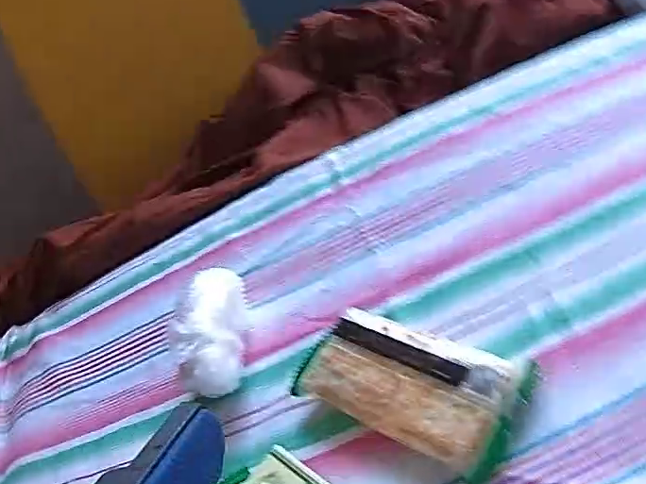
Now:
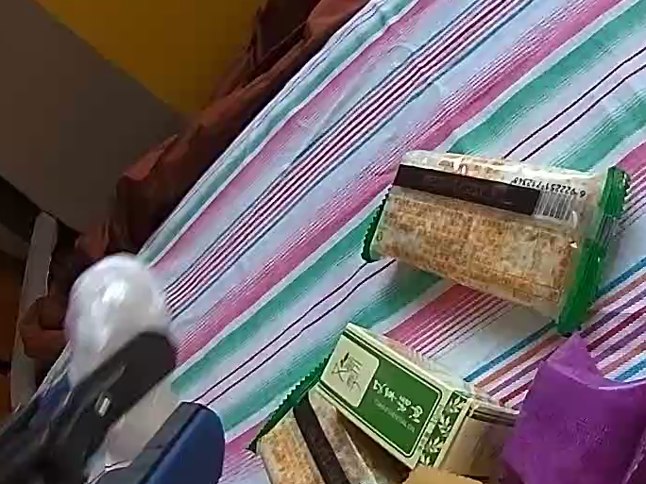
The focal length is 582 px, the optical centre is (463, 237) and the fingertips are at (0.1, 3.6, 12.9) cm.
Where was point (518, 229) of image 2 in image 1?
[445, 396]
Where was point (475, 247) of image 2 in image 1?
[403, 404]
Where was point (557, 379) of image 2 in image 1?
out of view
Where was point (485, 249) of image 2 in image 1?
[413, 407]
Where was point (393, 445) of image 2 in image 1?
out of view
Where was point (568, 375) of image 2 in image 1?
out of view
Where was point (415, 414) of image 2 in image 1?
out of view
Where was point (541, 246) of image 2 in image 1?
[463, 414]
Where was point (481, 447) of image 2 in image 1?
out of view
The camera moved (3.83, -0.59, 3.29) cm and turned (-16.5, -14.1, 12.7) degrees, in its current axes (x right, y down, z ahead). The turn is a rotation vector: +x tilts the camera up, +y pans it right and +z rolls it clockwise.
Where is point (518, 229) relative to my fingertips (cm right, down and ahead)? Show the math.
In image 1: (445, 396)
Lens distortion: small
Corrected for the turn = (445, 396) rotated by (16.5, 14.1, -12.7) degrees = (605, 211)
Shift in x = 605 - 518 = 87 px
Pixels from centre = 605 - 463 = 142 px
Depth = (focal length * move right - pixels from centre * move ahead) / shift = (582 * 3.83 - 142 * 3.29) / 87 = (2229.06 - 467.18) / 87 = 1761.88 / 87 = 20.3 cm
Right of the camera = (x - centre x) * depth / focal length = (518 - 463) * 20.3 / 582 = 1.9 cm
Down from the camera = (y - centre y) * depth / focal length = (229 - 237) * 20.3 / 582 = -0.3 cm
Offset = (right, down, depth) - fingertips = (1.9, -0.3, 20.3) - (0.1, 3.6, 12.9) = (1.8, -3.9, 7.4) cm
Between the fingers? no
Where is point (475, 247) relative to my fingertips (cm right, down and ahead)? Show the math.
In image 1: (403, 404)
Lens distortion: small
Corrected for the turn = (403, 404) rotated by (16.5, 14.1, -12.7) degrees = (565, 226)
Shift in x = 565 - 475 = 90 px
Pixels from centre = 565 - 463 = 102 px
Depth = (focal length * move right - pixels from centre * move ahead) / shift = (582 * 3.83 - 102 * 3.29) / 90 = (2229.06 - 335.58) / 90 = 1893.48 / 90 = 21.0 cm
Right of the camera = (x - centre x) * depth / focal length = (475 - 463) * 21.0 / 582 = 0.4 cm
Down from the camera = (y - centre y) * depth / focal length = (247 - 237) * 21.0 / 582 = 0.4 cm
Offset = (right, down, depth) - fingertips = (0.4, 0.4, 21.0) - (0.1, 3.6, 12.9) = (0.3, -3.2, 8.1) cm
Between the fingers? no
